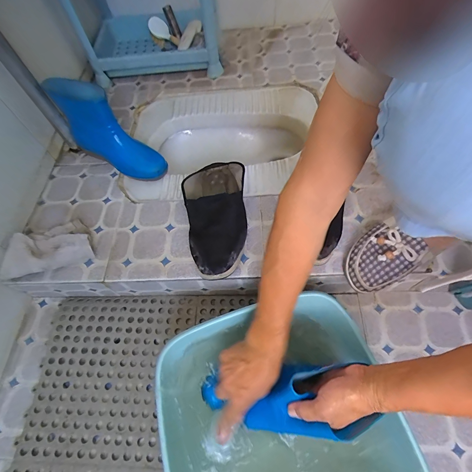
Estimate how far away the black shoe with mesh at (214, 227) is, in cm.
52.7
